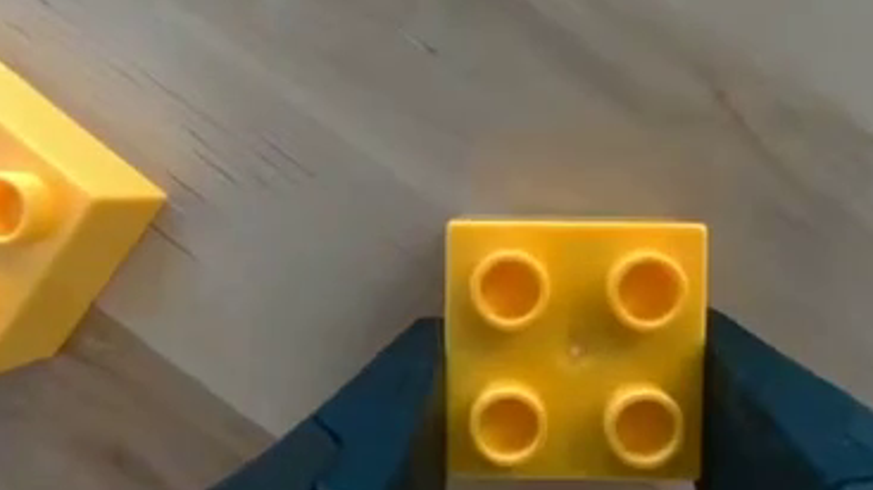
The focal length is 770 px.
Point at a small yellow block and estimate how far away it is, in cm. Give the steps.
Location: (574, 293)
Endpoints: (447, 346), (704, 350)
Span in pixels = sqrt((704 - 447)**2 + (350 - 346)**2) = 257 px
True span ~ 3.1 cm
Distance = focal length * true span / span in pixels = 770 * 3.1 / 257 = 9.3 cm
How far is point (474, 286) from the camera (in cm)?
9.1
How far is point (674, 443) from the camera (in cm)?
8.8
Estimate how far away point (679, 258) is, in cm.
9.3
